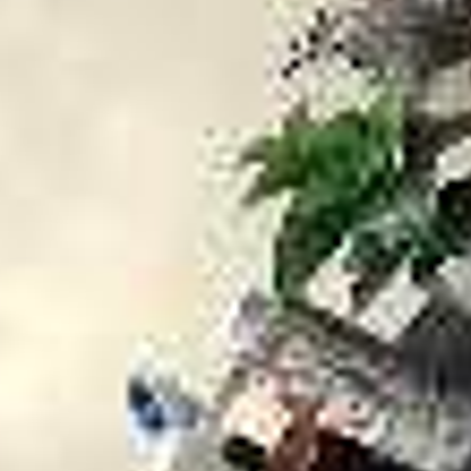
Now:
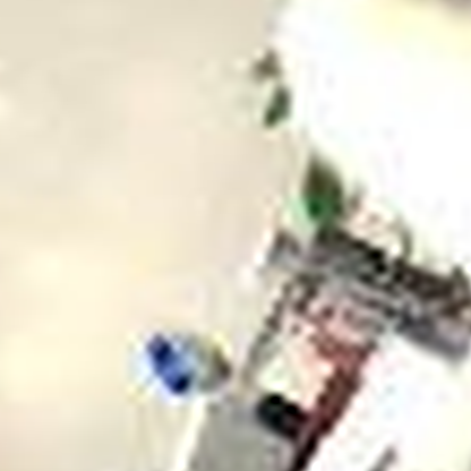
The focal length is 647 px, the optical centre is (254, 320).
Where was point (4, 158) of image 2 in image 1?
out of view
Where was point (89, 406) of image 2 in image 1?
[53, 440]
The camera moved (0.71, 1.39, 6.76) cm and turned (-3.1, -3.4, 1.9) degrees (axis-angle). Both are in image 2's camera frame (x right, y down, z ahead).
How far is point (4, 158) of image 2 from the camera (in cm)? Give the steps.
In image 1: out of view, so can't triangulate
Depth by eye ≈ 82.1 cm
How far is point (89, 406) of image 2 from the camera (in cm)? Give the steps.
In image 1: (53, 440)
Lens distortion: too large to triangulate
Depth by eye ≈ 121.1 cm
